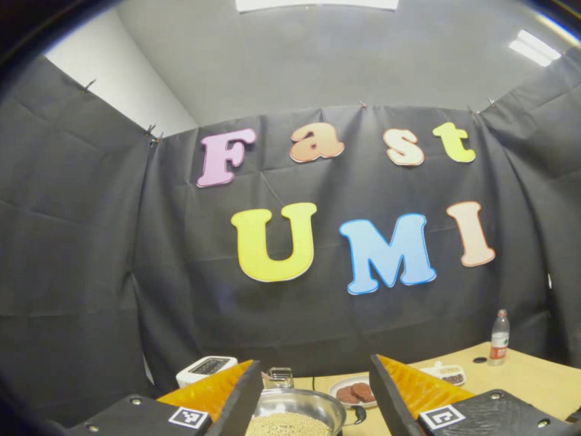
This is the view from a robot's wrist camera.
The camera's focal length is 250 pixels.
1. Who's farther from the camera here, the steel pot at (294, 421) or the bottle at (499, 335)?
the bottle
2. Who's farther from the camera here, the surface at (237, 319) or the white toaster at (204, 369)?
the surface at (237, 319)
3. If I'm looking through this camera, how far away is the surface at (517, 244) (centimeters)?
78.1 centimeters
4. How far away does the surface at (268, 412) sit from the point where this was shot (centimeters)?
43.9 centimeters
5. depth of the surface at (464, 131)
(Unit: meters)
1.158 meters
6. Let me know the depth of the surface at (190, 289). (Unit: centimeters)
94.3 centimeters
